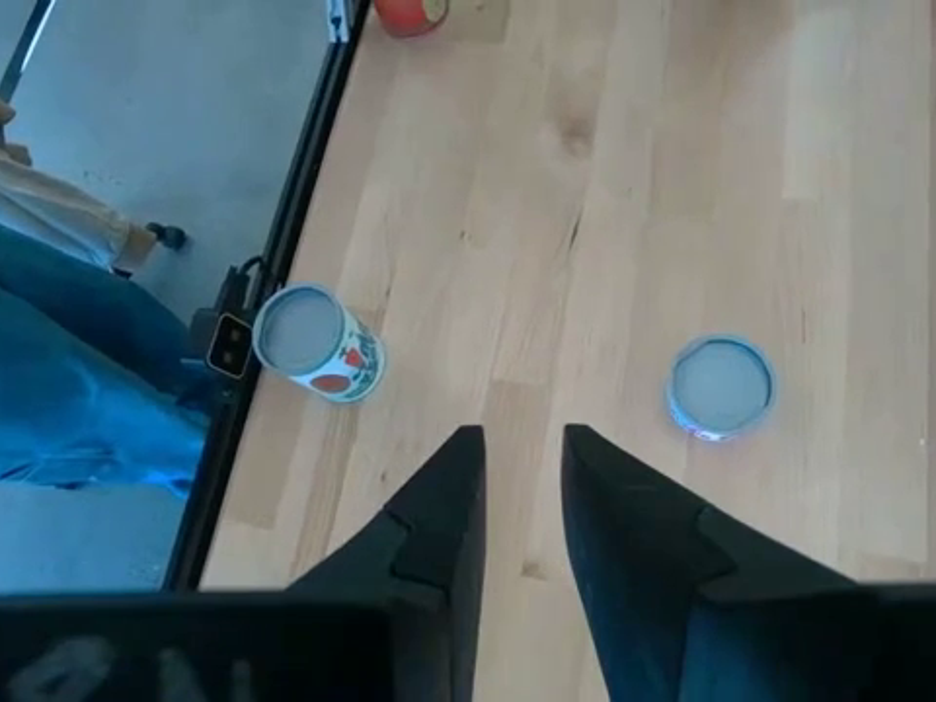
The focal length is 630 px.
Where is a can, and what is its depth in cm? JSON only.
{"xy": [314, 344], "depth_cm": 42.4}
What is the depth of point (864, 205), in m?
0.442
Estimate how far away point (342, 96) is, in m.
0.589
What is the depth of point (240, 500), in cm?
48.8
